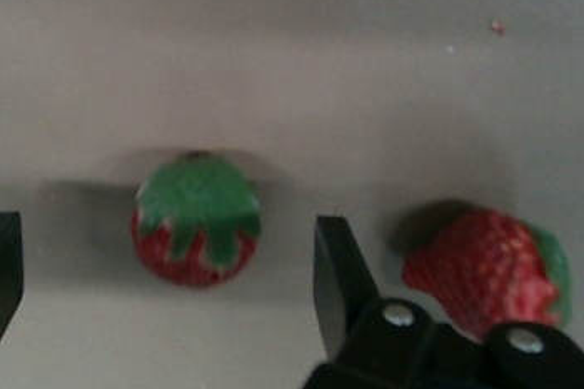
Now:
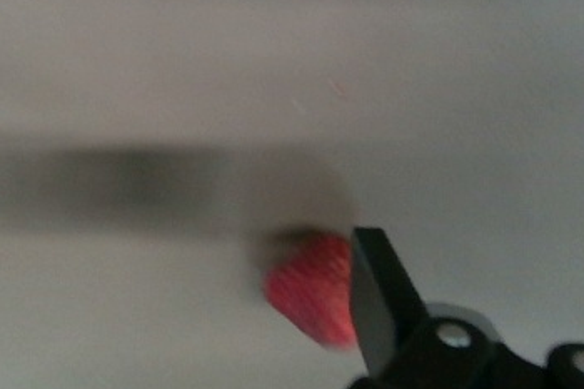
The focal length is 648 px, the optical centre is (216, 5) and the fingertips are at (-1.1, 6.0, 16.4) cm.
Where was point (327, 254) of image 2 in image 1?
[495, 234]
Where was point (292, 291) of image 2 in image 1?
[447, 274]
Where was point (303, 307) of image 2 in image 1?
[459, 289]
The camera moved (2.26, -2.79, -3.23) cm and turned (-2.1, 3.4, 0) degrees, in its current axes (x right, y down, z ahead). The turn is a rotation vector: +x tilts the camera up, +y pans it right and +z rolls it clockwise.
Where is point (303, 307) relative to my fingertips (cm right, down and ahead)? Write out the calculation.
In image 1: (459, 289)
Lens distortion: small
Without the rotation = (459, 289) rotated by (2.1, -3.4, 0) degrees = (413, 256)
Shift in x = 413 - 303 = 110 px
Pixels from centre = 413 - 216 = 197 px
Depth = (focal length * move right - pixels from centre * move ahead) / shift = (648 * 2.26 - 197 * (-3.23)) / 110 = (1464.48 - (-636.31)) / 110 = 2100.79 / 110 = 19.1 cm
Right of the camera = (x - centre x) * depth / focal length = (303 - 216) * 19.1 / 648 = 2.6 cm
Down from the camera = (y - centre y) * depth / focal length = (307 - 5) * 19.1 / 648 = 8.9 cm
Offset = (right, down, depth) - fingertips = (2.6, 8.9, 19.1) - (-1.1, 6.0, 16.4) = (3.7, 2.9, 2.7) cm
Is that point where the fingertips would close? no
